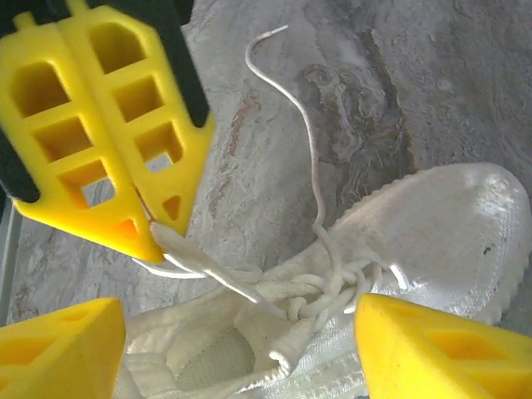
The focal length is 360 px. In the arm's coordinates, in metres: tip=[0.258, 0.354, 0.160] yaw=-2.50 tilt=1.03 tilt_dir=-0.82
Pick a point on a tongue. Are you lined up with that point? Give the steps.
Tongue: pixel (202, 262)
Going straight down, the gripper lands at: (270, 349)
Error right in the image ≈ -0.010 m
Error up in the image ≈ 0.014 m
Image right, in the arm's axes = (cos(yaw), sin(yaw)) = (cos(-2.50), sin(-2.50)) = (-0.801, -0.598)
Image up, in the arm's axes = (-sin(yaw), cos(yaw)) = (0.598, -0.801)
Move = error right × image right + error up × image up = -0.010 × (-0.801, -0.598) + 0.014 × (0.598, -0.801) = (0.016, -0.005) m
Target = tip + move = (0.258, 0.354) + (0.016, -0.005) = (0.274, 0.349) m
Length of the move = √(0.016² + (-0.005)²) = 0.017 m
Lined up (within 0.02 m)? 0.017 < 0.02, so yes
